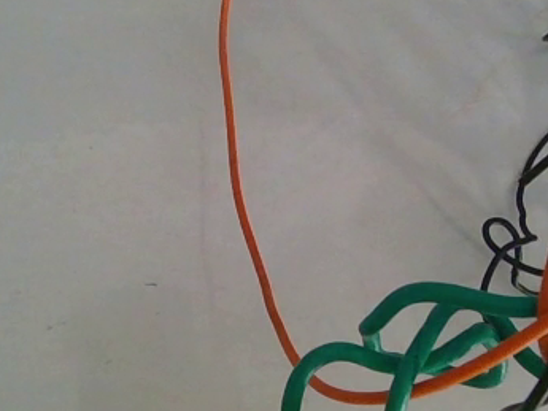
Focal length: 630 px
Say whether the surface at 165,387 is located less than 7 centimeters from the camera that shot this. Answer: No
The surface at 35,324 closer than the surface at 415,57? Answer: Yes
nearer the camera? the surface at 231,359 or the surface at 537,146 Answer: surface at 231,359
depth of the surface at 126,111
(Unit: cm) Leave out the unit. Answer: 16.9
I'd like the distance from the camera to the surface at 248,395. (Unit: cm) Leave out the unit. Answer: 16.1
